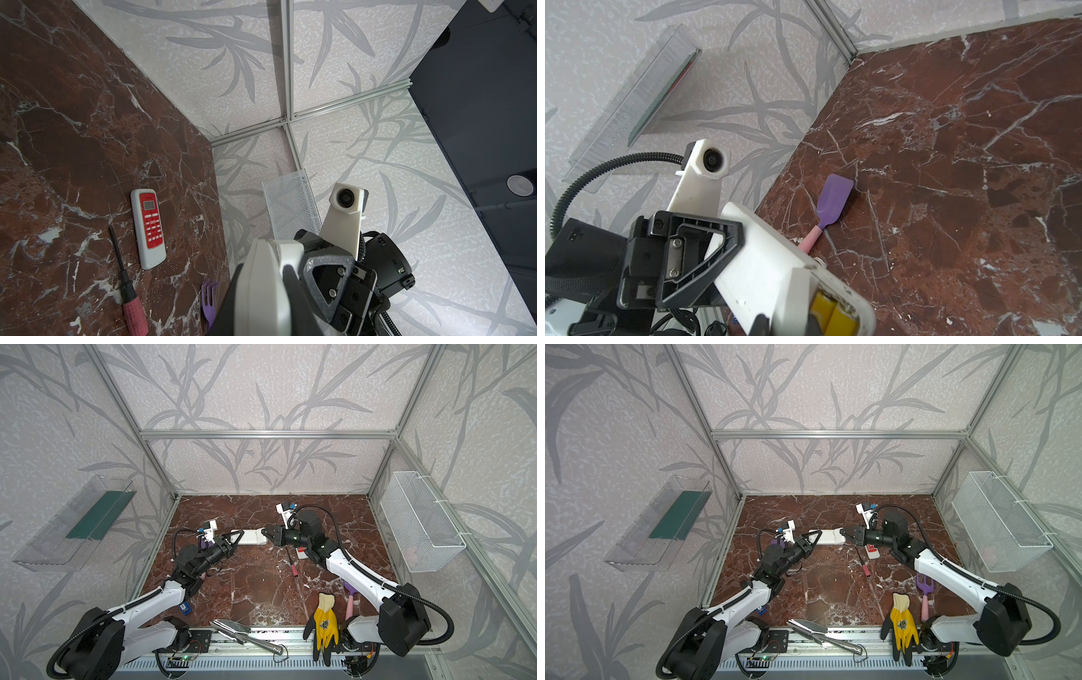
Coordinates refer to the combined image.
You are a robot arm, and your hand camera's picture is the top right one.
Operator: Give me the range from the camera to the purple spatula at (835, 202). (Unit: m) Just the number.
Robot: 0.466
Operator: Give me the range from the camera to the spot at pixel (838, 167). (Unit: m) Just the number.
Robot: 0.541
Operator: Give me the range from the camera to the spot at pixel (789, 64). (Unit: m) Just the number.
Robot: 0.717
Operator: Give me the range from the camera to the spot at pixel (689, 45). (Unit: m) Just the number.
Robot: 0.475
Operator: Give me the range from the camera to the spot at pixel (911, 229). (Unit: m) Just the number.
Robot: 0.371
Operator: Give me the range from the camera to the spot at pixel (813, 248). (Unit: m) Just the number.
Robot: 0.463
